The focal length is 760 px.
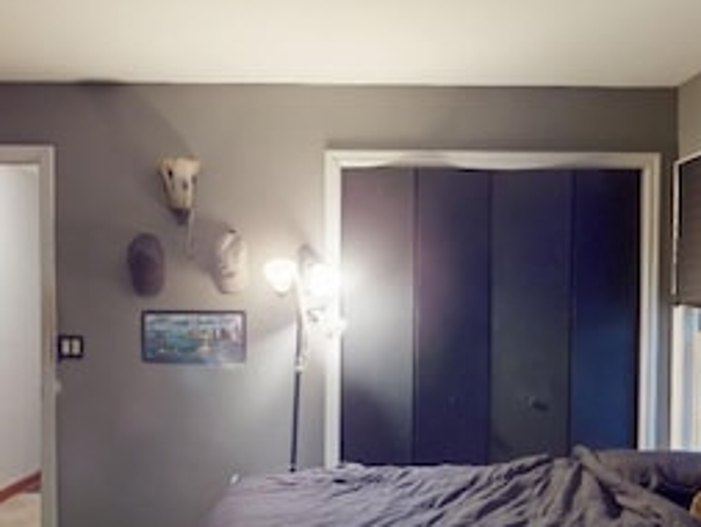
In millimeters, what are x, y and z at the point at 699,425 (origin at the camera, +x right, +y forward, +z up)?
(1647, 3645, -782)

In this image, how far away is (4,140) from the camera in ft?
12.0

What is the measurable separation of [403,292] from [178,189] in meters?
1.18

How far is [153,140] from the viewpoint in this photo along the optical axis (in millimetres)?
3734

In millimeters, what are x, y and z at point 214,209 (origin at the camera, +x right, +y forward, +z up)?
(-675, 3739, 253)

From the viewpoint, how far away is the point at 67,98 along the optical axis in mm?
3718

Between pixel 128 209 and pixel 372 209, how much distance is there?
119 centimetres

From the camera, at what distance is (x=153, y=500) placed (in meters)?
3.60

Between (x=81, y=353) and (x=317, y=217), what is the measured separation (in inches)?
52.5

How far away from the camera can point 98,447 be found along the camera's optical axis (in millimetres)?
3603

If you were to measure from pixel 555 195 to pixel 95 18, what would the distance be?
88.3 inches

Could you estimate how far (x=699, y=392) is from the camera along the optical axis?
3661 mm

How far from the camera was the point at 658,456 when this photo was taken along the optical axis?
2.64 metres

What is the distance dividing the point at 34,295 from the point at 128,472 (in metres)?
2.42

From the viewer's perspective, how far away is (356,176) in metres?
3.80

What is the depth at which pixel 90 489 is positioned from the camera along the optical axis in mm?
3576

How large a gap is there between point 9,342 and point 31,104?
2274 millimetres

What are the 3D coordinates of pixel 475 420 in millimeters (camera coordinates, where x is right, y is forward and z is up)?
(603, 3711, -778)
